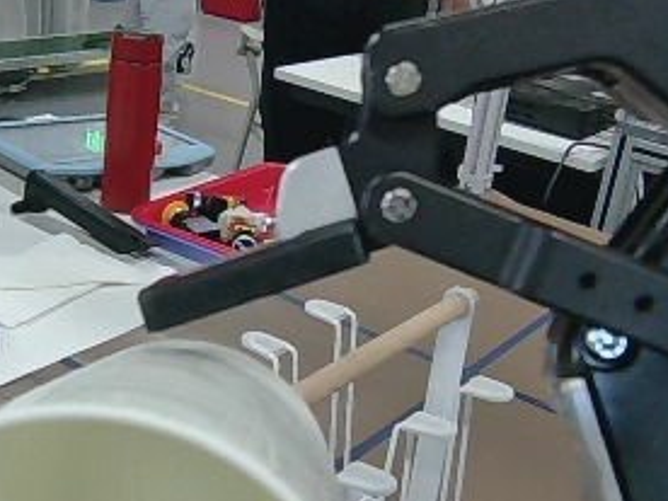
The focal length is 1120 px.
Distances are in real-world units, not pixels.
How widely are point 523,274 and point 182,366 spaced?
0.195 ft

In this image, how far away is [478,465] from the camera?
2.718 feet

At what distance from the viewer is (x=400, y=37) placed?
17.3 centimetres

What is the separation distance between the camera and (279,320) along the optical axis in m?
1.00

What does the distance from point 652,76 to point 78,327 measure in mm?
970

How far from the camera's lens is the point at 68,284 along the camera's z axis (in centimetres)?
117.9

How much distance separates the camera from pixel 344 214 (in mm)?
179

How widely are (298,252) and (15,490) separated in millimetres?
73

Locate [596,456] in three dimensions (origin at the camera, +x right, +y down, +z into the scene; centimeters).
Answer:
(4.2, 3.3, 18.0)

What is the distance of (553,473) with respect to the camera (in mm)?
834

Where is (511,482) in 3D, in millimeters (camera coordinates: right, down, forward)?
(128, 168, 815)

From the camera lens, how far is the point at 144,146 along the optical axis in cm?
137.8

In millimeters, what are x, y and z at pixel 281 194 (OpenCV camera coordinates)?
(-8, -9, 182)

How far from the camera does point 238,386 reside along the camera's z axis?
189 mm

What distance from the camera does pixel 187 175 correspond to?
1.53 meters
